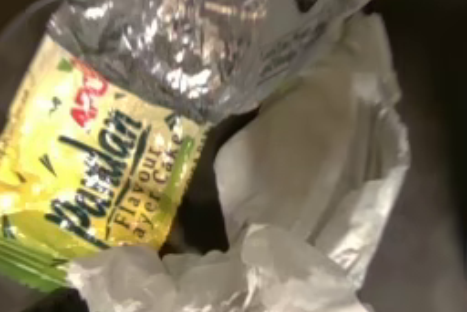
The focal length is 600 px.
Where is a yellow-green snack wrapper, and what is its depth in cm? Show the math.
Pixel: (79, 190)
Endpoints: (36, 288), (125, 89)
Size in the image = √((125 - 36)² + (288 - 89)²) = 218 px
Real size ≈ 6.4 cm
Distance from the camera = focal length · real size / size in the image = 600 · 6.4 / 218 = 17.6 cm
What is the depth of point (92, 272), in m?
0.146
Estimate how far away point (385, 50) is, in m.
0.158
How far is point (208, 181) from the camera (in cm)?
18.2
